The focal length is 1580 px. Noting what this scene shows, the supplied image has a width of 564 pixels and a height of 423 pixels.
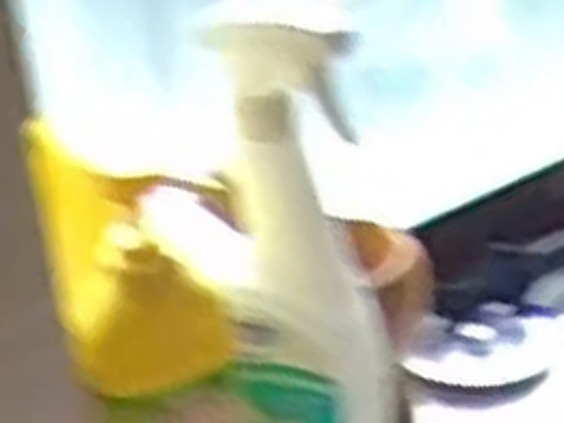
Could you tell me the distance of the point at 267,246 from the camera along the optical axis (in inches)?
29.32

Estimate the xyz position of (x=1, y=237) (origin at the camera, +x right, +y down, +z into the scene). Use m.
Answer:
(-0.151, 0.014, 0.851)

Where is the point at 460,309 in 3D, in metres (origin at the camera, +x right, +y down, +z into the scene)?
(0.108, 0.059, 0.951)

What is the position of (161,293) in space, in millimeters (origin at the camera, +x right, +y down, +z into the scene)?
(-51, 35, 669)

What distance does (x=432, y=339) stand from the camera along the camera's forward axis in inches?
36.83

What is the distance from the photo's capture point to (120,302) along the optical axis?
2.189 ft

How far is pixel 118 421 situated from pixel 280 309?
101mm

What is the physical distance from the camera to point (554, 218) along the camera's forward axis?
0.99 m

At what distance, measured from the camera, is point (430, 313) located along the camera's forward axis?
943 mm

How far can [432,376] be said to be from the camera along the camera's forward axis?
915 millimetres

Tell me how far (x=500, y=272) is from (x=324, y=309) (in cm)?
23.4

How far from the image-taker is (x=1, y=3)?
2.548 ft

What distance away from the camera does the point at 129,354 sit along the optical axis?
2.217 feet

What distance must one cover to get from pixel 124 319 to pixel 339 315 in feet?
0.44

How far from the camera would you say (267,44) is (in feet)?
2.23
